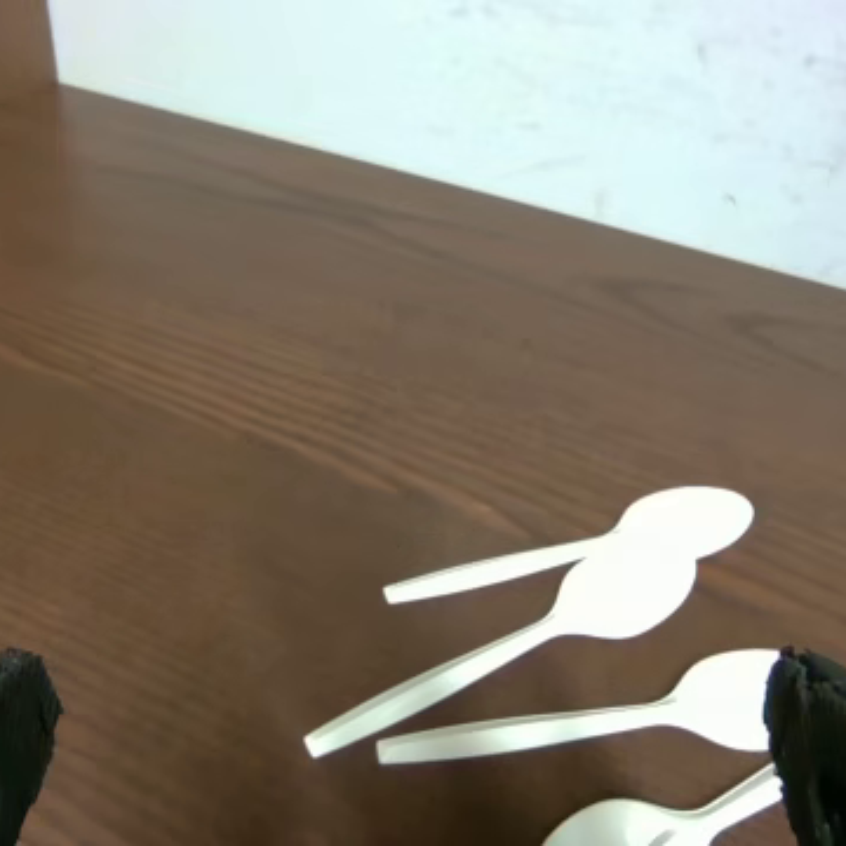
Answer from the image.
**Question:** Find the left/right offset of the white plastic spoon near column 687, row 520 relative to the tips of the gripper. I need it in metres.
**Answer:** 0.126 to the right

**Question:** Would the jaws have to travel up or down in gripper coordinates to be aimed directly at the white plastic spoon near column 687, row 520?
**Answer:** down

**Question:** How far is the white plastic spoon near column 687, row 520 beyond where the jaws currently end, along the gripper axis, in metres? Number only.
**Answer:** 0.211

